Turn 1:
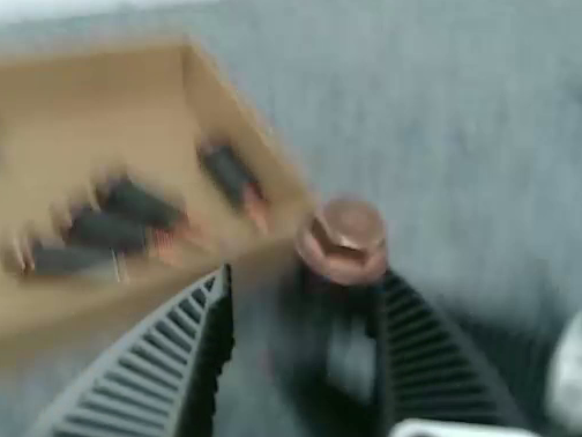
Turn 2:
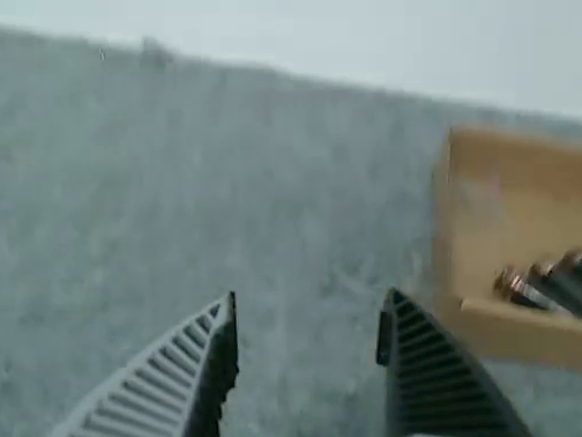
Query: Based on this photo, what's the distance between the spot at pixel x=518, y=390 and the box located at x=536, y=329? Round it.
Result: 3 centimetres.
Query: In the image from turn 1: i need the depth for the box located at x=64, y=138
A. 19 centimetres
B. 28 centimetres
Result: B
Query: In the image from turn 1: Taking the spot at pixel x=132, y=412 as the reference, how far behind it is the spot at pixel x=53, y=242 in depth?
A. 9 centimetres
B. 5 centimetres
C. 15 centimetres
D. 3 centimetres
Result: C
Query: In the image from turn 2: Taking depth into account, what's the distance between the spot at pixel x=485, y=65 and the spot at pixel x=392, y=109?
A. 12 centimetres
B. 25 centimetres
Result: A
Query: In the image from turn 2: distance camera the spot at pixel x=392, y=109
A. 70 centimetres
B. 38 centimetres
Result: B
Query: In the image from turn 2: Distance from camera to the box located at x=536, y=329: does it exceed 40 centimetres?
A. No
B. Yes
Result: A
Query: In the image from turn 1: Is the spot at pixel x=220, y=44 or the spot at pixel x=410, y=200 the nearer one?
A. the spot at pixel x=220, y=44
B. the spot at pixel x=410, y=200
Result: B
